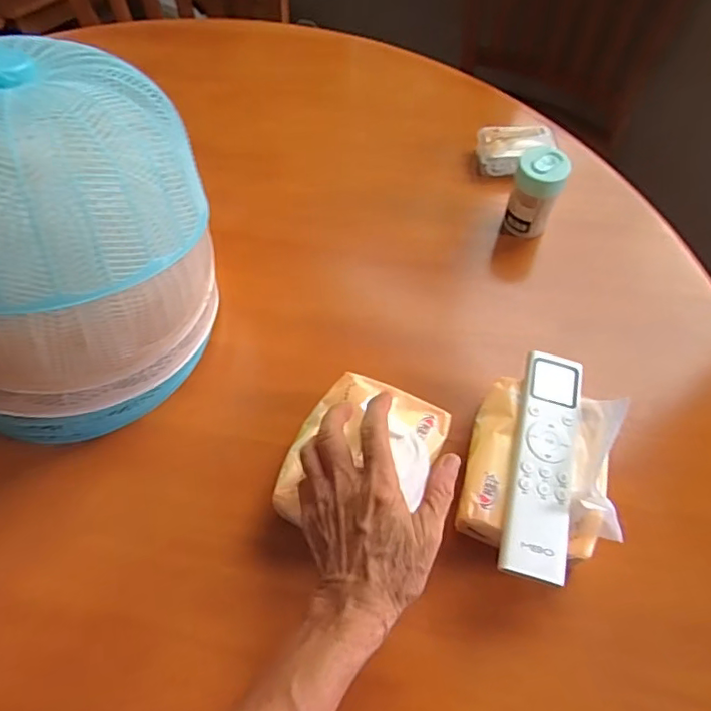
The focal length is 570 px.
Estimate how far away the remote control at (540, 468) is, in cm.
41.8
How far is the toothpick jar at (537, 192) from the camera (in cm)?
56.4
